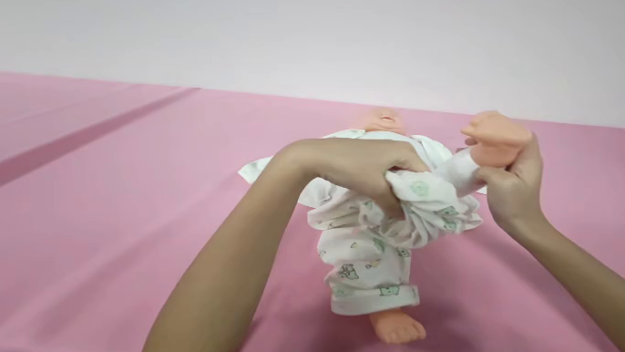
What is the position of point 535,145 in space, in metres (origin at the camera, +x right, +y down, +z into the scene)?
(0.196, -0.035, 0.221)

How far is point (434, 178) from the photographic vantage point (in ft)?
0.675

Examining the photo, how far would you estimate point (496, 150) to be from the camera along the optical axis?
0.221 m

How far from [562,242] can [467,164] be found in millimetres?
113

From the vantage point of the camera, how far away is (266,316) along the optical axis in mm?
293

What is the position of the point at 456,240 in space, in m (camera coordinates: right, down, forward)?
(0.194, 0.114, 0.364)

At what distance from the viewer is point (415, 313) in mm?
284

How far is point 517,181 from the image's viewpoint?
0.672 ft

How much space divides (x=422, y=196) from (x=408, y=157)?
0.042m

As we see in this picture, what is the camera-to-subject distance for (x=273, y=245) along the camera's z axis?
0.229 m

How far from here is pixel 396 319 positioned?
0.814 feet

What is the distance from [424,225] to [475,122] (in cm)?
11.9

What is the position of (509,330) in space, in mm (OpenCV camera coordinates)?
(194, 200, 267)

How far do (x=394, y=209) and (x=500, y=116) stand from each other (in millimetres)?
131

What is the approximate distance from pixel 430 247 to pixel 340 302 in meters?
0.156

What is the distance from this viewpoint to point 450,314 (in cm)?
28.1

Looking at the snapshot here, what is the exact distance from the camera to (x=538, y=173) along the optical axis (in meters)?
0.216
